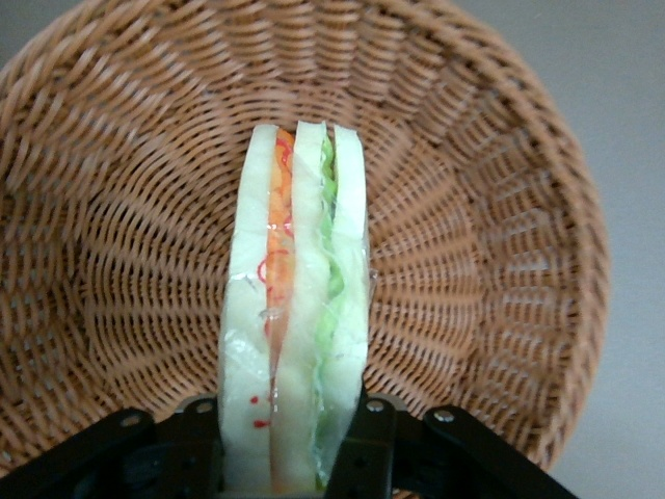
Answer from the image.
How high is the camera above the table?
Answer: 225 mm
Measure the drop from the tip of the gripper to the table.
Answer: 65 mm
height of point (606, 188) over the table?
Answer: 0 mm
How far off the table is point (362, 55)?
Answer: 38 mm
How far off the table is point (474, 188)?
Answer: 23 mm
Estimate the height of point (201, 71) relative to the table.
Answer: 30 mm
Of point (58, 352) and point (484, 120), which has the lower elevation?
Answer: point (58, 352)
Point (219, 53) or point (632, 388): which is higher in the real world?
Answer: point (219, 53)
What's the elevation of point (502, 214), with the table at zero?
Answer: 30 mm
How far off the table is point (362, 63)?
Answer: 36 mm
